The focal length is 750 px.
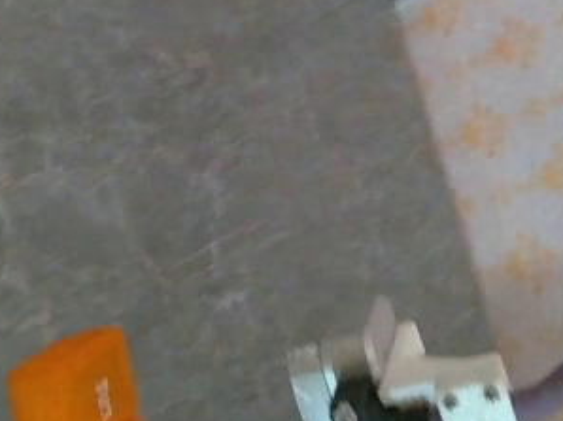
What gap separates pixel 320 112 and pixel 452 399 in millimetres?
426

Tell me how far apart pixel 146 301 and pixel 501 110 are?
0.515 metres

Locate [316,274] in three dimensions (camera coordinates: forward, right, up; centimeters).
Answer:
(50.1, 2.2, -4.1)

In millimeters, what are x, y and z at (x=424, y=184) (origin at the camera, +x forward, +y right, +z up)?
(690, 129, 26)

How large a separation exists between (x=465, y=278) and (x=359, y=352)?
0.522 metres

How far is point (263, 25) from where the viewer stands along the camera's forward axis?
1.822 ft

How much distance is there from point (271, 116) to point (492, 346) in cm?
31.7

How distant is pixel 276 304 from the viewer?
0.457 meters

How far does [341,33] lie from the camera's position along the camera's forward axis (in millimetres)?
664

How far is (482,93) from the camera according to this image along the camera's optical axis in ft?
2.564

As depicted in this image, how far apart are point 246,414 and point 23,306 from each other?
0.143m

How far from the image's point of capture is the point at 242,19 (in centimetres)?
53.1

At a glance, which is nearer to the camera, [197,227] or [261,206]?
[197,227]

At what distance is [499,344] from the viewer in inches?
29.76

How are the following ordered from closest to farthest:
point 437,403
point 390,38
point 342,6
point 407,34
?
point 437,403 → point 342,6 → point 390,38 → point 407,34

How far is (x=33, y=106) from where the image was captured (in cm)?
34.9

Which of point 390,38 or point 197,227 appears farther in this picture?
point 390,38

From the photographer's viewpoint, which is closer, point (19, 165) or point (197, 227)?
point (19, 165)

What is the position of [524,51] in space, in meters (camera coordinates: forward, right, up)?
(0.758, 0.247, 0.162)

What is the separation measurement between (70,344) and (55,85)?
0.184 meters

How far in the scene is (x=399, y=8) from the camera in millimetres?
838

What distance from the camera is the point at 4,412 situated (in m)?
0.294

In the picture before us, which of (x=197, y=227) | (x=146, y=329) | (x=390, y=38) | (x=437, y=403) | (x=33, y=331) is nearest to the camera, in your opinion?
(x=437, y=403)
